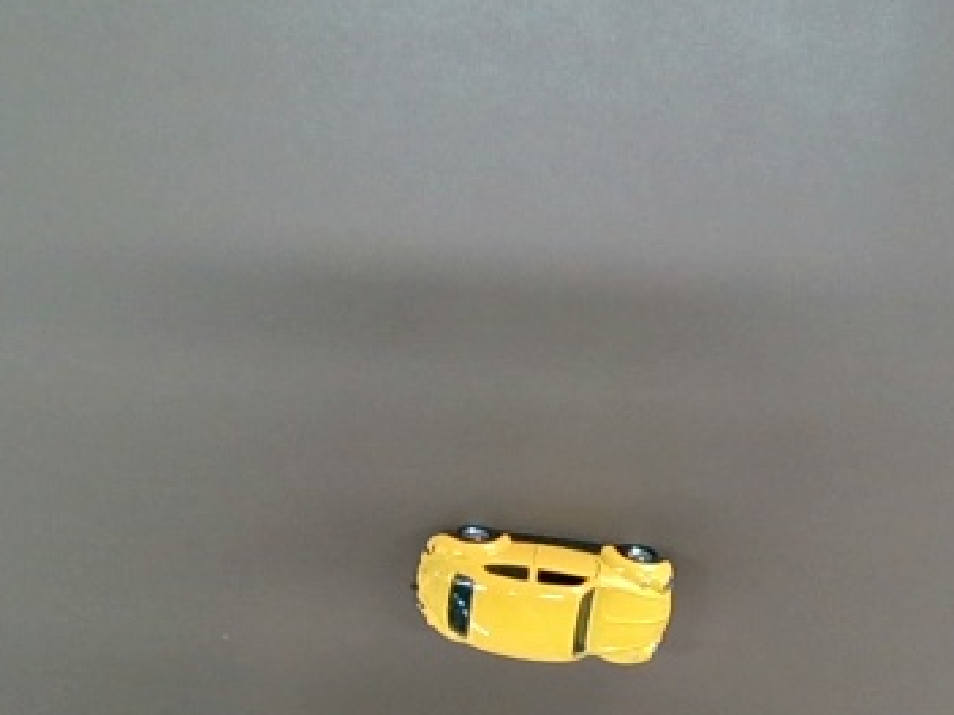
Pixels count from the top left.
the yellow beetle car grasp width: 48 mm
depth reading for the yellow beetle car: 412 mm
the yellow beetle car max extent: 105 mm
